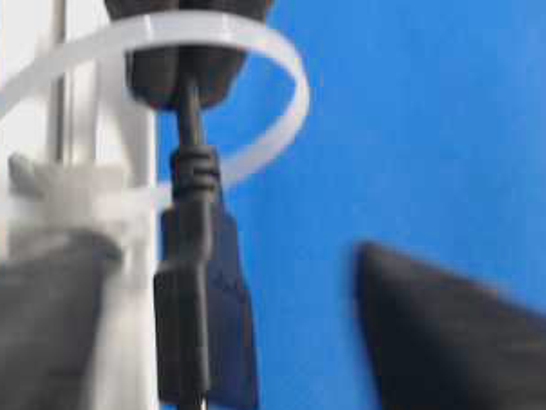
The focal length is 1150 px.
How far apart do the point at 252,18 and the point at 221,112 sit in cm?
7.2

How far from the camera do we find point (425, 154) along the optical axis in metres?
0.242

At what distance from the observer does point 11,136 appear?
0.191 meters

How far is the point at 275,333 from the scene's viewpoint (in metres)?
0.215

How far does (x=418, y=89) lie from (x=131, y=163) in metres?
0.081

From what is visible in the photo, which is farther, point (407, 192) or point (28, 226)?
point (407, 192)

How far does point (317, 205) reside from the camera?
0.231 m

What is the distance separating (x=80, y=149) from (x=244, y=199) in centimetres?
4.2

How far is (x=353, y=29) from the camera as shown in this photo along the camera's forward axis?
0.839ft

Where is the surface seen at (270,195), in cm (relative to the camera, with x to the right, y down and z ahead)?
(-0.1, -0.2, 23.0)

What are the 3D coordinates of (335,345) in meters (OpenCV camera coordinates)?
(0.012, 0.026, 0.216)

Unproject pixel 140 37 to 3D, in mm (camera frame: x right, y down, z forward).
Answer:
(-18, -23, 155)

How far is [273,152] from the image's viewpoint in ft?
0.593

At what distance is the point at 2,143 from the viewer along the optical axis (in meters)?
0.190

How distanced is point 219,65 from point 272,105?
0.073m

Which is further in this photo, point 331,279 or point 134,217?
point 331,279

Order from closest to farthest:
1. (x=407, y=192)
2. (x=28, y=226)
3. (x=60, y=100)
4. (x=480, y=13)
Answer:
(x=28, y=226) → (x=60, y=100) → (x=407, y=192) → (x=480, y=13)

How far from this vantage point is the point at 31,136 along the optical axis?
195mm

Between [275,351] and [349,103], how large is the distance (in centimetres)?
6.0

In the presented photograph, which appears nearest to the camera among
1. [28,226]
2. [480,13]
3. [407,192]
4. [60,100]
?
[28,226]

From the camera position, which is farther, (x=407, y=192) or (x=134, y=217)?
(x=407, y=192)

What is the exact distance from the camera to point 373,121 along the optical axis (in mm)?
244

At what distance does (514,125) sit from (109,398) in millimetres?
124
